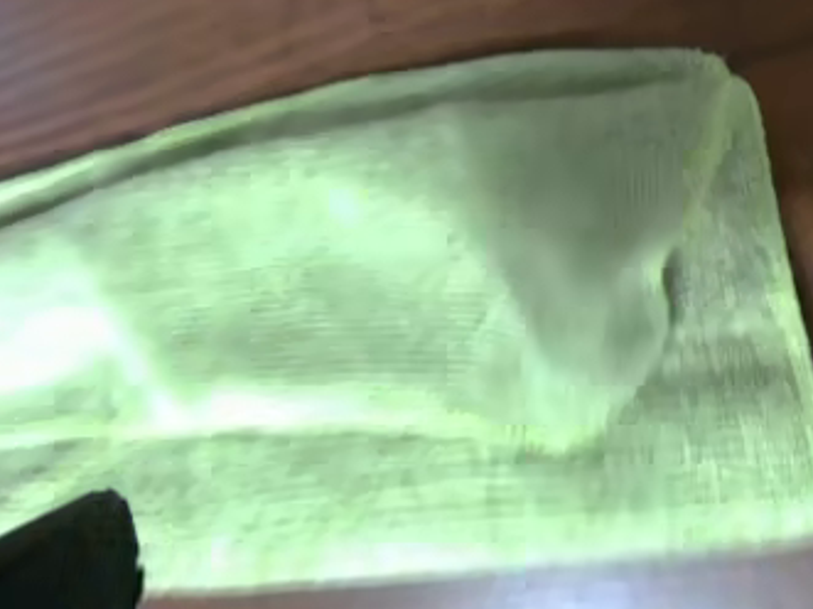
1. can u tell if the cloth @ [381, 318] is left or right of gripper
Should be left.
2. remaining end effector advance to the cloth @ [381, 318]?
8.5 cm forward.
